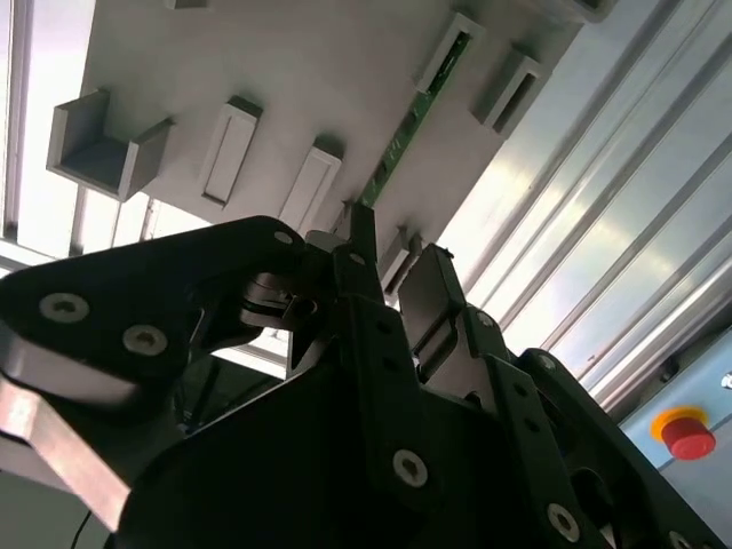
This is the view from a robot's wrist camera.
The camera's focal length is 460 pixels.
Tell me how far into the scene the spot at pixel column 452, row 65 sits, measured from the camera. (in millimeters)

approximately 201 mm

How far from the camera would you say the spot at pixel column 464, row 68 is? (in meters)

approximately 0.220 m

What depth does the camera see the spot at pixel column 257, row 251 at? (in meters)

approximately 0.104 m

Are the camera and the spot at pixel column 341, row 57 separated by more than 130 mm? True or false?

true

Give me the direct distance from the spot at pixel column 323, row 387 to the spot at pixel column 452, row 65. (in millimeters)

approximately 170 mm

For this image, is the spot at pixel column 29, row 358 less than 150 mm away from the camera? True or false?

true

